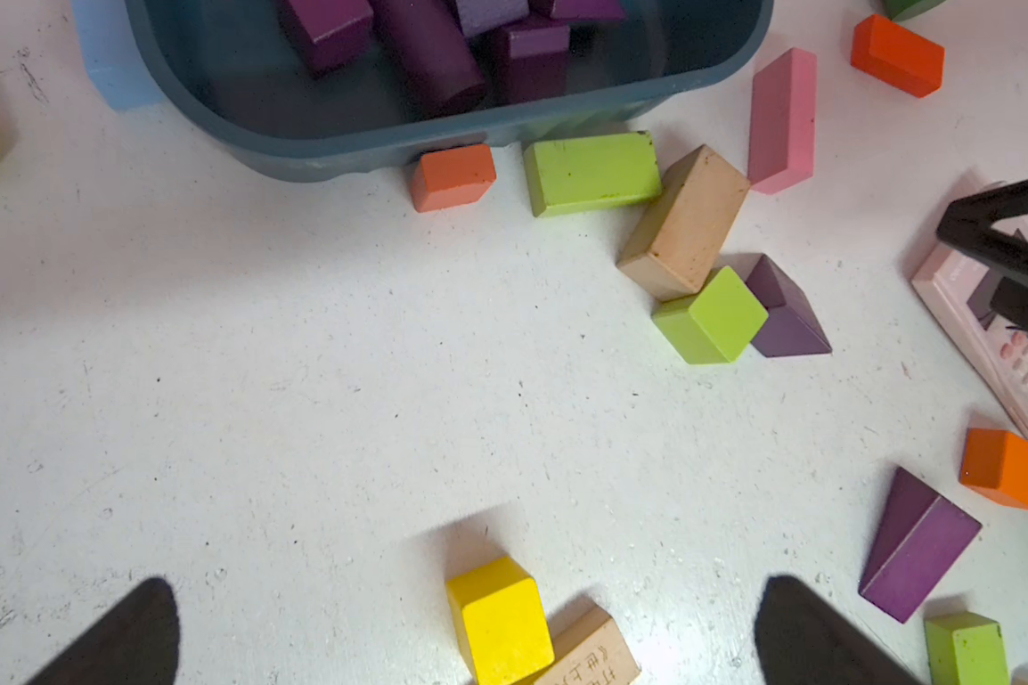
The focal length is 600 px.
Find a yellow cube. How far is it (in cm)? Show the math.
Location: (495, 613)
Opposite edges: (459, 642), (541, 606)
Apparent span = √((541 − 459)² + (642 − 606)²) = 90 px
Real span ≈ 3.2 cm
Distance = focal length × real span / apparent span = 600 × 3.2 / 90 = 21.3 cm
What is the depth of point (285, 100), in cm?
25.0
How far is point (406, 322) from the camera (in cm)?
25.1
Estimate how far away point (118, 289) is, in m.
0.23
